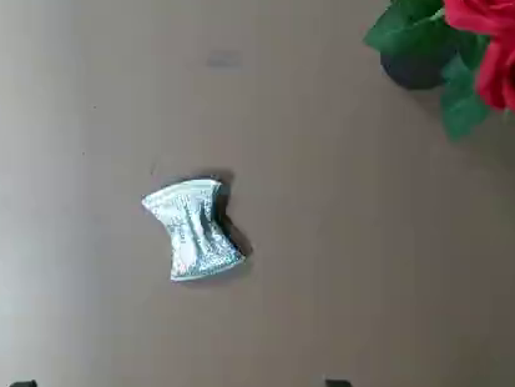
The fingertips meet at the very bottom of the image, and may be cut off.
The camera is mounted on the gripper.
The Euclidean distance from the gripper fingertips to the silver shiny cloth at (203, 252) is 16.7 inches.
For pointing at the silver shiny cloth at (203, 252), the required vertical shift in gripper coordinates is down.
